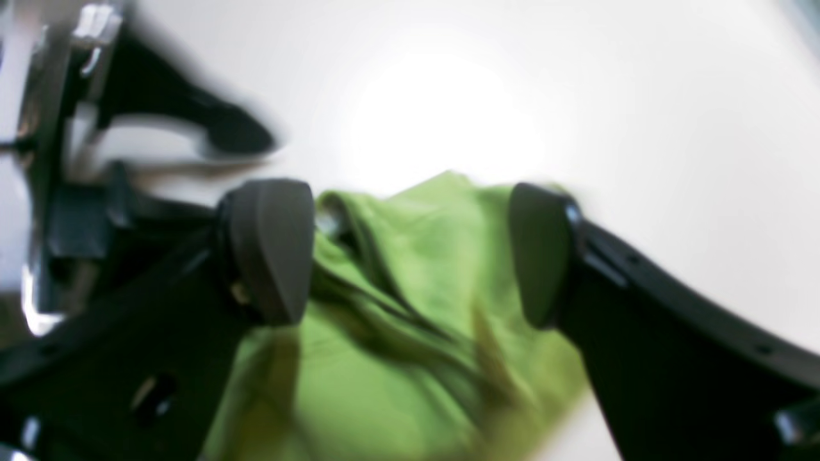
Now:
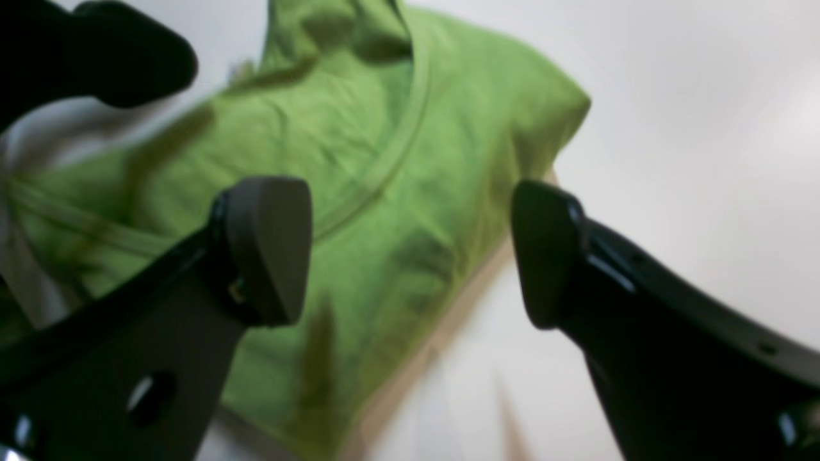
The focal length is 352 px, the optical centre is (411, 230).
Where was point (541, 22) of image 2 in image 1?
[615, 212]
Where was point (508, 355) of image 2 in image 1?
out of view
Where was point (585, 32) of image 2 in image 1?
[655, 234]
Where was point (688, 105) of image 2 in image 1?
hidden
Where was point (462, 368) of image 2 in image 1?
out of view
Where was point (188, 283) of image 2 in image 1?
on the gripper
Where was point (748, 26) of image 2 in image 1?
[809, 263]
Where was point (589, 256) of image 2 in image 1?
on the gripper
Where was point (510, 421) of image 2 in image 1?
out of view
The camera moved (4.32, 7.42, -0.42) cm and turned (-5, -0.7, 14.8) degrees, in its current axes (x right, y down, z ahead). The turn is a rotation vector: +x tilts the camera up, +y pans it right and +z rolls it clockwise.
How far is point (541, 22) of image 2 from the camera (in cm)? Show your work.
Match in image 1: (615, 212)
Lens distortion: small
Without the rotation = (615, 212) rotated by (5, 0.7, -14.8) degrees = (608, 128)
Parallax in y = 128 − 22 = 106 px
Pixels from centre = 128 − 230 = -102 px
Depth = (focal length × move down − pixels from centre × move ahead) / parallax = (352 × 7.42 − (-102) × (-0.42)) / 106 = (2611.84 − 42.84) / 106 = 2569 / 106 = 24.2 cm
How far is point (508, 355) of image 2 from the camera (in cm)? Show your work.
Match in image 1: out of view, so can't triangulate
Depth ≈ 18.1 cm
